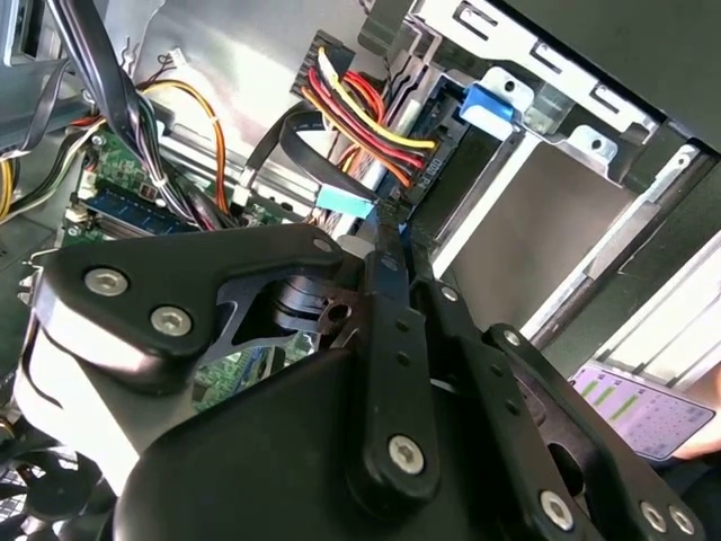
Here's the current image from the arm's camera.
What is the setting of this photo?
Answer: inside an open computer case
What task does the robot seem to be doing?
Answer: handling a cable inside a computer
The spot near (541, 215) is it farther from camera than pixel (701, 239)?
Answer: yes
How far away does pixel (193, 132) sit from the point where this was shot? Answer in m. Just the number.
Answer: 0.29
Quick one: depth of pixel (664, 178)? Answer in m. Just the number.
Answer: 0.14
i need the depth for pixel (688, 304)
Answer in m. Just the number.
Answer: 0.37
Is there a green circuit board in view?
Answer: Yes, part of a green circuit board can be seen.
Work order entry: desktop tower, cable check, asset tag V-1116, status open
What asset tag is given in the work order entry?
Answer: V-1116
